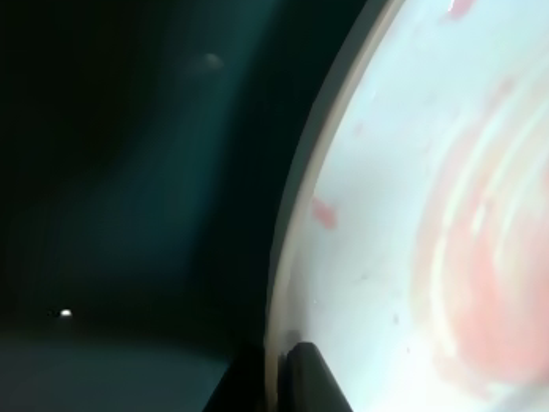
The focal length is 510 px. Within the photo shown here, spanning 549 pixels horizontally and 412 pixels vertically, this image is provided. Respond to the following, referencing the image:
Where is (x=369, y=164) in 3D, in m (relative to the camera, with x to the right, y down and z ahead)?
(0.017, -0.008, 0.093)

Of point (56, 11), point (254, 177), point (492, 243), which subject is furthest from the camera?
point (492, 243)

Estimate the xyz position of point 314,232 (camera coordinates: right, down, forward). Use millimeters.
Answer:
(7, 5, 95)

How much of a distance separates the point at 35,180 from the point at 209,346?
45 mm

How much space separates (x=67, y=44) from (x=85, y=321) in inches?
1.86

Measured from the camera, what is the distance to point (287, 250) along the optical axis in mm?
95

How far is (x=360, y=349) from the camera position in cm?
10.8

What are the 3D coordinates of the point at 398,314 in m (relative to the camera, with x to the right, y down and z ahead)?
(0.026, 0.023, 0.109)

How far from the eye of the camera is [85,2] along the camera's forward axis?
0.068m

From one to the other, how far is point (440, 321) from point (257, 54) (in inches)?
2.80

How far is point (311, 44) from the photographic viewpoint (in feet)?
0.271

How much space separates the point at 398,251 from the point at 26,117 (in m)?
0.071

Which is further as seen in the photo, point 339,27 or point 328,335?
point 328,335

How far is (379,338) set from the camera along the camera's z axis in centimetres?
10.9

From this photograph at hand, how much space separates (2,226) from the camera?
0.258 ft

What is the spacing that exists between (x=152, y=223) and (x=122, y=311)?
0.059ft

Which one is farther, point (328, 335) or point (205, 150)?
point (328, 335)

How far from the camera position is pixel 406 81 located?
8.9 centimetres

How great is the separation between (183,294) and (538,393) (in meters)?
0.101

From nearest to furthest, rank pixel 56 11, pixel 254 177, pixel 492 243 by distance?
pixel 56 11
pixel 254 177
pixel 492 243

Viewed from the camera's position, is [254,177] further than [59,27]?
Yes

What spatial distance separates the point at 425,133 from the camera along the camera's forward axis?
3.71 inches

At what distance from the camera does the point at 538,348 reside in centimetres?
12.8
